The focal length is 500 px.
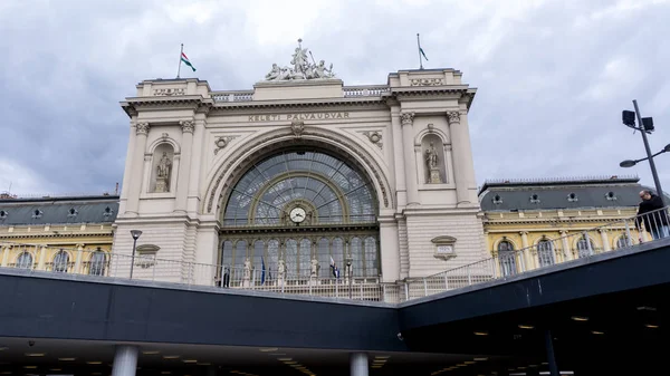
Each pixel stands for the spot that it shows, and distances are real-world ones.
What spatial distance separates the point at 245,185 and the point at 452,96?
1875cm

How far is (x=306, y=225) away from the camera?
131 feet

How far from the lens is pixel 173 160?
41375 mm

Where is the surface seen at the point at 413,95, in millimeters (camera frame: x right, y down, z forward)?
(6472, -7619, 41281)

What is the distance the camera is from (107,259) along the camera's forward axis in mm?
36969

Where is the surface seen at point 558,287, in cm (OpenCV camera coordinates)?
(745, 331, 1672)

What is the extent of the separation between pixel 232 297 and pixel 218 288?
68 cm

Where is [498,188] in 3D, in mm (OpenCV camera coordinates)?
(16685, 0, 51219)

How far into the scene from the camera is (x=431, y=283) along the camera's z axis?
3347 cm

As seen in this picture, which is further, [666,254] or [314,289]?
[314,289]

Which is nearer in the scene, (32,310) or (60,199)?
(32,310)

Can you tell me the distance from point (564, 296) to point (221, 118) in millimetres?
32942

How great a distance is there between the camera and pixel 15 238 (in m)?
47.6

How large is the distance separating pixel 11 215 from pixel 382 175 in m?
39.9

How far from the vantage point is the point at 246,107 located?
4262cm

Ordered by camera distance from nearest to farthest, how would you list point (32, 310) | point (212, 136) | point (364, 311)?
point (32, 310) < point (364, 311) < point (212, 136)

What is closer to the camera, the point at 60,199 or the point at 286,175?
the point at 286,175

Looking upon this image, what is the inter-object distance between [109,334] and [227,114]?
2767 centimetres

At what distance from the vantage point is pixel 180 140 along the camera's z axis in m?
41.7

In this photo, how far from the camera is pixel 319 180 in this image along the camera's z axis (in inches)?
1651

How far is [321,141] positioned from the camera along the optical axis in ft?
137

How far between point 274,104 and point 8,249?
91.1ft

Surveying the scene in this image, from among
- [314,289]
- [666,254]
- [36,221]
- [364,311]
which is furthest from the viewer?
[36,221]
